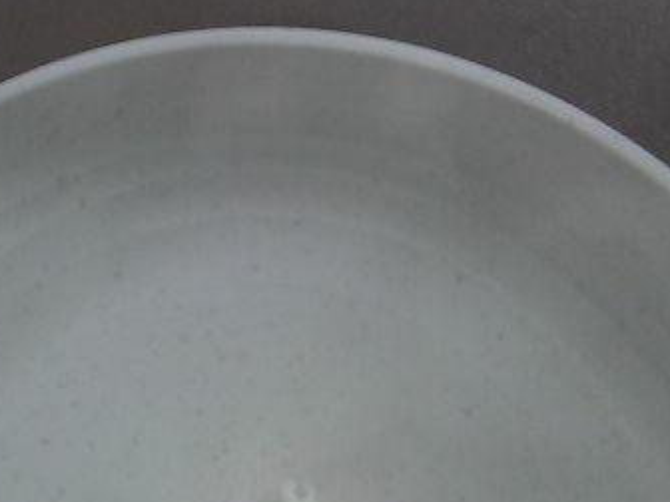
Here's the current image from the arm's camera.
From where this photo was taken, how far away is the spot at (573, 285)? Round it.

16 cm

What's the distance between the spot at (32, 58) and the spot at (78, 40)? Round it.

1 cm

How far is it from the spot at (24, 160) over to the spot at (294, 138)? Round it.

5 cm

What is the distance between the camera and the spot at (541, 365)? Round it.

17 cm

what depth is the spot at (32, 58) at
Round it.

17 cm

Compute the depth of the spot at (78, 40) in camera coordinates. Round it.

17 cm

how far away is the spot at (294, 138) from the camera in this shot
Round it.

16 cm

